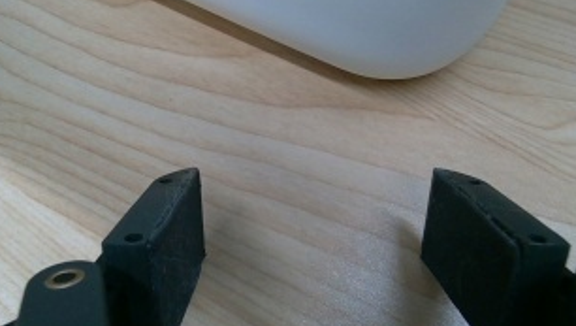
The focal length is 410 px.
Input: From this vantage point, how far off is point <230, 189>?
Options: 176 mm | 114 mm | 74 mm | 48 mm
Output: 114 mm
Input: For this image, is the camera closer to the white bin near <354, 17> or not, when compared with point <44, 66>?
Options: No | Yes
Output: Yes
Input: Estimate the distance between the camera and point <392, 176>.
Options: 66 mm | 117 mm | 208 mm | 37 mm
Output: 117 mm
Input: Distance of point <416, 193> relative to the white bin near <354, 17>?
Options: 30 mm | 137 mm | 50 mm | 83 mm
Output: 50 mm
Input: How far off is point <85, 80> from point <392, 176>?
Options: 103 mm | 69 mm | 155 mm
Output: 103 mm
Input: Say whether point <85, 245> is located less than 53 mm from the camera that shot this.
Options: No | Yes
Output: No
